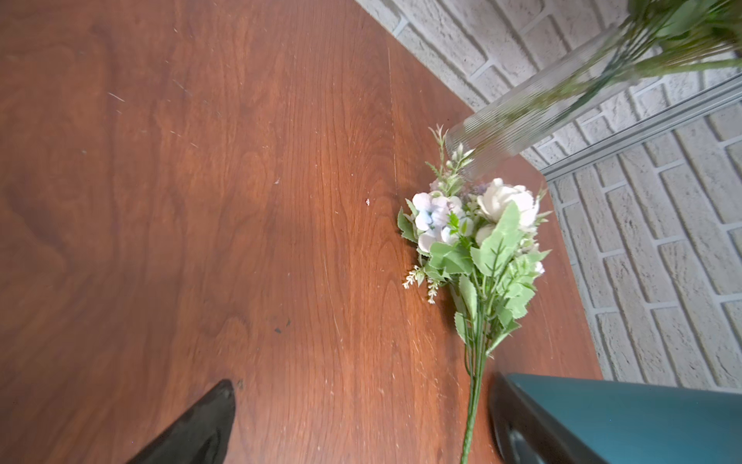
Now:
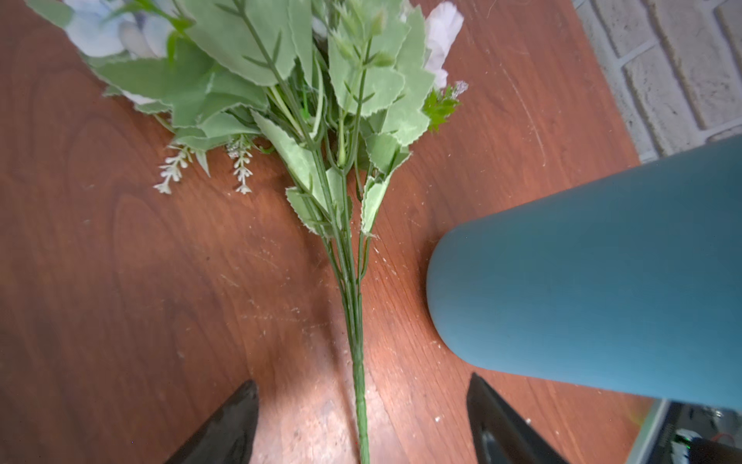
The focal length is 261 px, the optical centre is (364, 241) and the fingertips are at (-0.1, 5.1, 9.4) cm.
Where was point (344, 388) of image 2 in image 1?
[449, 446]
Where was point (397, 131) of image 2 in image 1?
[512, 310]
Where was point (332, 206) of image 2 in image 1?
[478, 333]
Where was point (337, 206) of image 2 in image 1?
[480, 334]
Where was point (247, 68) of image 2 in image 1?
[483, 267]
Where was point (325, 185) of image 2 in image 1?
[478, 320]
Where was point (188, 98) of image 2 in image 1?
[440, 257]
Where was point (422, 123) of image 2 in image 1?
[523, 311]
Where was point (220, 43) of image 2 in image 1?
[481, 256]
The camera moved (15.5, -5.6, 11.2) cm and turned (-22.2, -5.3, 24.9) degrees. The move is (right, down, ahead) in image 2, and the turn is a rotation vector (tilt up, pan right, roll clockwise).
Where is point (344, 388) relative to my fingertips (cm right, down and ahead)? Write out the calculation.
Match in image 1: (449, 446)
Lens distortion: small
With the camera's turn undone = (449, 446) rotated by (22.2, 5.3, -24.9) degrees = (510, 274)
Disparity in x = 510 - 344 = 166 px
Pixels from centre = 510 - 364 = 146 px
Depth = (focal length * move right - pixels from centre * move ahead) / disparity = (261 * 15.5 - 146 * 11.2) / 166 = (4045.5 - 1635.2) / 166 = 2410.3 / 166 = 14.5 cm
Right of the camera ~ -1.1 cm
Down from the camera ~ 7.6 cm
Offset = (right, down, depth) - fingertips = (-1.1, 7.6, 14.5) - (-0.1, 5.1, 9.4) = (-1.0, 2.5, 5.1) cm
If I closed now, would that point be between the fingertips? no
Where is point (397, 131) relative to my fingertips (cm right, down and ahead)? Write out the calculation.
Match in image 1: (512, 310)
Lens distortion: small
With the camera's turn undone = (512, 310) rotated by (22.2, 5.3, -24.9) degrees = (543, 131)
Disparity in x = 543 - 397 = 146 px
Pixels from centre = 543 - 364 = 179 px
Depth = (focal length * move right - pixels from centre * move ahead) / disparity = (261 * 15.5 - 179 * 11.2) / 146 = (4045.5 - 2004.8) / 146 = 2040.7 / 146 = 14.0 cm
Right of the camera ~ 1.8 cm
Down from the camera ~ -5.5 cm
Offset = (right, down, depth) - fingertips = (1.8, -5.5, 14.0) - (-0.1, 5.1, 9.4) = (1.9, -10.6, 4.6) cm
If I closed now, would that point be between the fingertips? no
